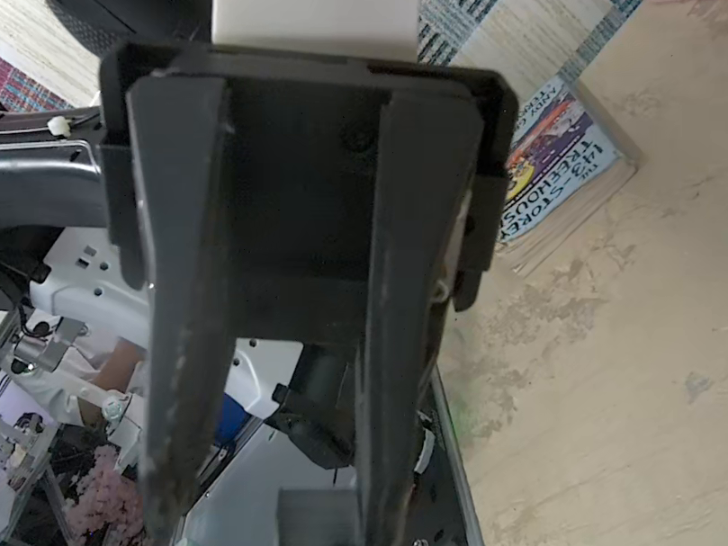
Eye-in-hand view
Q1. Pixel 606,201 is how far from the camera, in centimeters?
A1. 50.5

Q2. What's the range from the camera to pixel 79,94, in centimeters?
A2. 68.9

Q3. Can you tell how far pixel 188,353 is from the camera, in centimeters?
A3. 9.0

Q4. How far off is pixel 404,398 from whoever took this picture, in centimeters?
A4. 9.2

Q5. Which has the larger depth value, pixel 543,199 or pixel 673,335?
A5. pixel 543,199

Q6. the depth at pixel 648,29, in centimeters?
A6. 57.9

